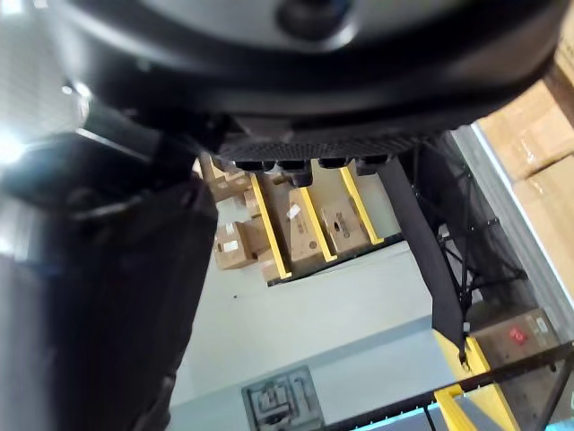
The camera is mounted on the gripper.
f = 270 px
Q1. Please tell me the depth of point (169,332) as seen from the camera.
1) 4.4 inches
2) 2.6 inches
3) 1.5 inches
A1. 2)

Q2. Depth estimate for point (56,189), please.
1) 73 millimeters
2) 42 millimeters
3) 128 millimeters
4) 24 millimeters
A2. 2)

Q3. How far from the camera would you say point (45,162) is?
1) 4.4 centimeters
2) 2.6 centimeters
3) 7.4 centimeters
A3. 1)

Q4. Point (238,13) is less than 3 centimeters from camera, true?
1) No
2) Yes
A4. 1)

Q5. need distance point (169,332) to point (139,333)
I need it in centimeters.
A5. 1.0 centimeters

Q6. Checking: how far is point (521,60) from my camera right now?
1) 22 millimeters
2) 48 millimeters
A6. 2)

